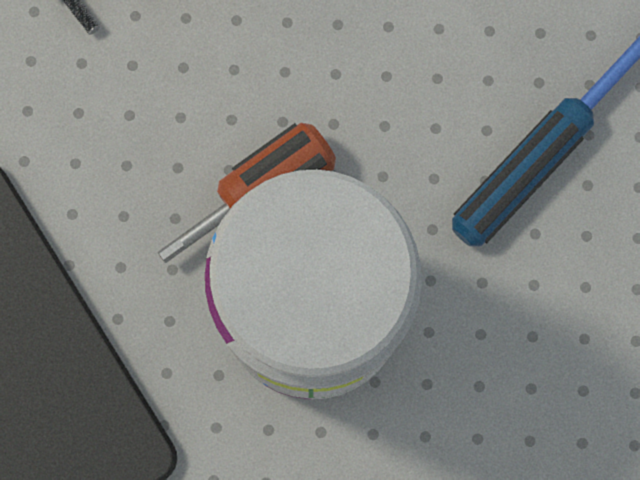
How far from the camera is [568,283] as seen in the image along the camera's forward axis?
65.6 cm

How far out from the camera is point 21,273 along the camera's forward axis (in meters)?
0.65

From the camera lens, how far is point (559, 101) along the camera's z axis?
0.67m

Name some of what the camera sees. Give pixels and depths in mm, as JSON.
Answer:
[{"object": "screwdriver", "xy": [534, 159], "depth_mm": 645}]

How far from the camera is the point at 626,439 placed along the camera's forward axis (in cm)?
64.8

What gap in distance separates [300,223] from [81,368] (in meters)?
0.16

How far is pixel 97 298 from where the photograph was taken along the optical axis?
65.4 cm

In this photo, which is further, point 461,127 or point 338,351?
point 461,127

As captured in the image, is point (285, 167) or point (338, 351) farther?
point (285, 167)

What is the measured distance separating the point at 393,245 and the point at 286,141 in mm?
134

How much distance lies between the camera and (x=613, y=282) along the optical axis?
0.66 meters

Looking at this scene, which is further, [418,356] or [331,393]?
[418,356]

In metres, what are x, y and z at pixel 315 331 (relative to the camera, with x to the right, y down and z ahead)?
(-0.001, 0.028, 0.514)

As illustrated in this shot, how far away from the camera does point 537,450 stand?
647 mm

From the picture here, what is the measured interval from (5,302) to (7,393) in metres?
0.04

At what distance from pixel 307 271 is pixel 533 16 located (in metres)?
0.20

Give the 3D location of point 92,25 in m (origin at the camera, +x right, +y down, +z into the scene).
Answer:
(-0.090, -0.085, 0.661)

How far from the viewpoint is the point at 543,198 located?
66.0 centimetres
